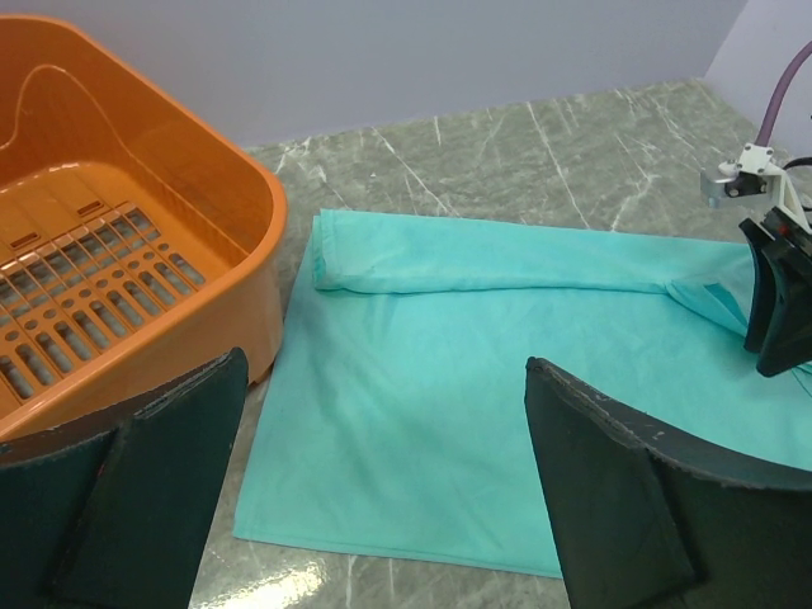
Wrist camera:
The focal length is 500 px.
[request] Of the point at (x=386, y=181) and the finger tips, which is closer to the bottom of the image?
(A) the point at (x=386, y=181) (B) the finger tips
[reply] B
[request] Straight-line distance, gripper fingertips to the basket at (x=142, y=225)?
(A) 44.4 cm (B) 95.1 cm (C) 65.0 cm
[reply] A
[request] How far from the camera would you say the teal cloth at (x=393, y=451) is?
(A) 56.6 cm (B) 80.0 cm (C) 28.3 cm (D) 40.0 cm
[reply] D
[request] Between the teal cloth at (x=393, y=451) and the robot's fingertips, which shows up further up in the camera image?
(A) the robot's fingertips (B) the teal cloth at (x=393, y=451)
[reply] A
